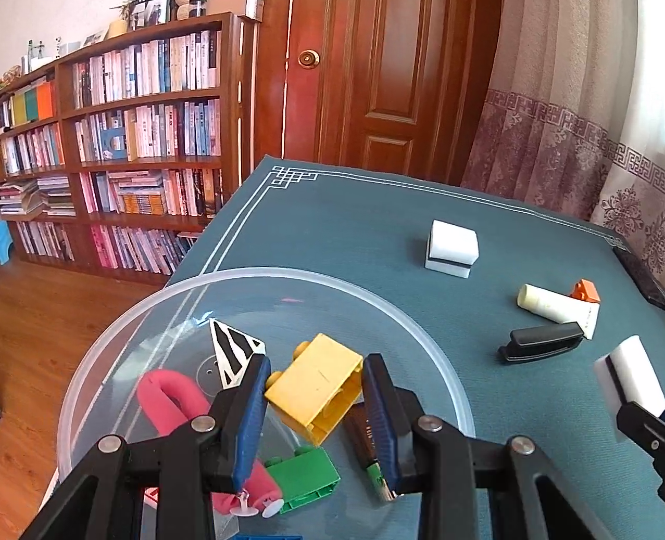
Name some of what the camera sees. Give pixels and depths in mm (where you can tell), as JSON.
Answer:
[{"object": "clear plastic bowl", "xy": [426, 342]}, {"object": "green block", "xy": [303, 477], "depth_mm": 118}, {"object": "yellow block", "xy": [314, 386], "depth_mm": 100}]

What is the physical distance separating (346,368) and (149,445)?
6.7 centimetres

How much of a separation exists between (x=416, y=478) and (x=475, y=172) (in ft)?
3.186

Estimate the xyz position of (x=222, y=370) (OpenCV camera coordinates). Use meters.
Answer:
(-0.058, 0.053, 0.157)

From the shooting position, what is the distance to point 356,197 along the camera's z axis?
0.427 meters

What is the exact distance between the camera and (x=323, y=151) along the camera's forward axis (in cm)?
112.2

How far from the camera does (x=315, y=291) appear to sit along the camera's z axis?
0.222 m

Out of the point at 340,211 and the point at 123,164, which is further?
the point at 123,164

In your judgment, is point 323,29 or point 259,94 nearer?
point 323,29

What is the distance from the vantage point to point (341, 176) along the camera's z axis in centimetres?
48.8

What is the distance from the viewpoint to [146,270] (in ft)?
4.322

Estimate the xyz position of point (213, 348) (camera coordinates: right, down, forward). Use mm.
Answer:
(-81, 54, 203)

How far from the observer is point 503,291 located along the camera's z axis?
292 millimetres

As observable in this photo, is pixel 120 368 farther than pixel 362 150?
No

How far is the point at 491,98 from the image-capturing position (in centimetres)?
76.3

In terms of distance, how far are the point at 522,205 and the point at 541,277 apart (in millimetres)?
240

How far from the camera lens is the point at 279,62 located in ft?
3.113

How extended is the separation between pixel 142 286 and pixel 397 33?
4.819 ft
